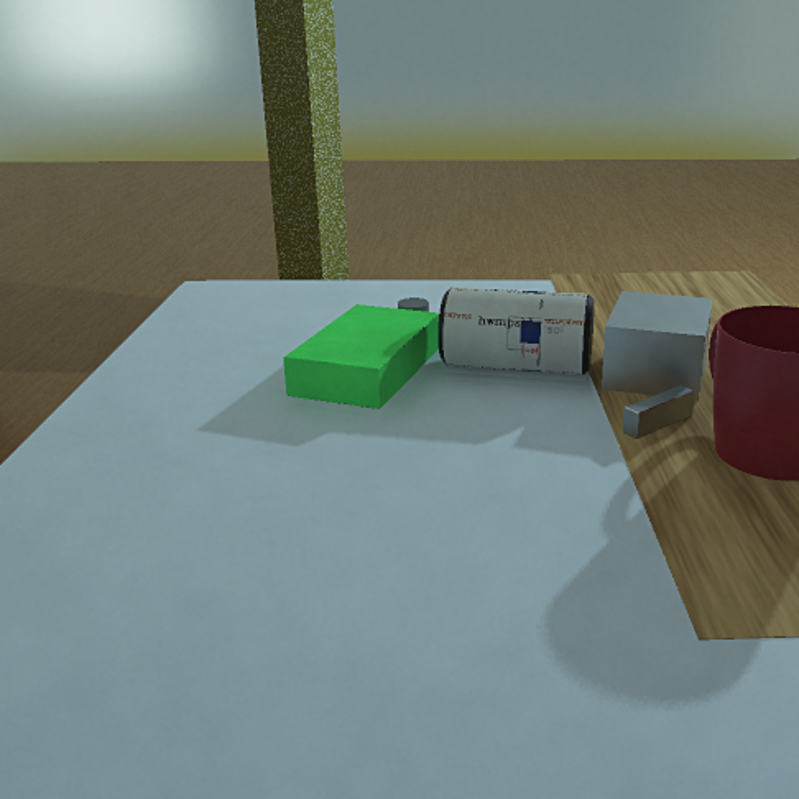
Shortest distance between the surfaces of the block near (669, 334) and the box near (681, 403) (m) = 0.022
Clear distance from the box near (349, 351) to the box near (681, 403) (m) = 0.182
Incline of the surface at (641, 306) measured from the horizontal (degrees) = 0
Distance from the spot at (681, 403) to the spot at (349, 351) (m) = 0.257
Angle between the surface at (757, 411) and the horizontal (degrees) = 87
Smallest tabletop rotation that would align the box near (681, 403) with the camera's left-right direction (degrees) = 34
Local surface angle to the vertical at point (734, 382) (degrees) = 2
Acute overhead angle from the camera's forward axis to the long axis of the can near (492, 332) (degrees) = 74
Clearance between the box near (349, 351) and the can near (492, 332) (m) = 0.013
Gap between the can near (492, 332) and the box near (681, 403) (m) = 0.075
